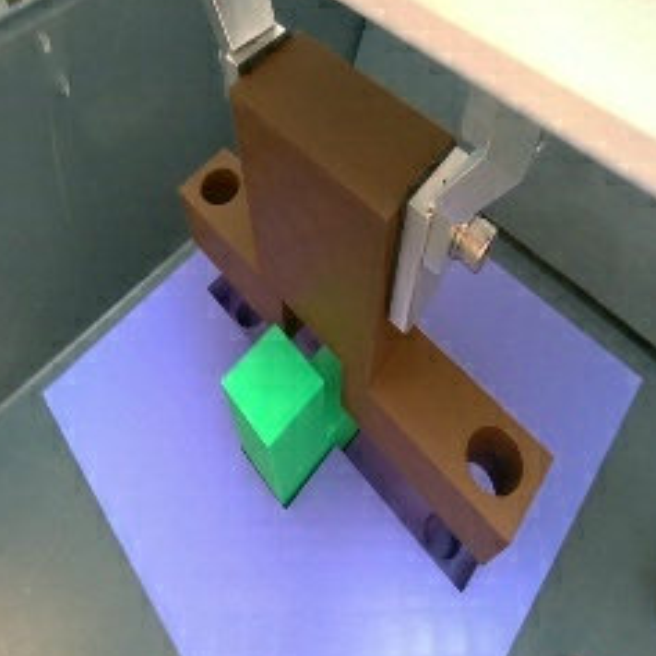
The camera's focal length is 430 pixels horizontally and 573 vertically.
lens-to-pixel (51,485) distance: 26.2 centimetres
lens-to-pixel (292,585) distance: 19.1 centimetres
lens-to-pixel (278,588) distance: 19.1 centimetres
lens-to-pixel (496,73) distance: 6.7 centimetres
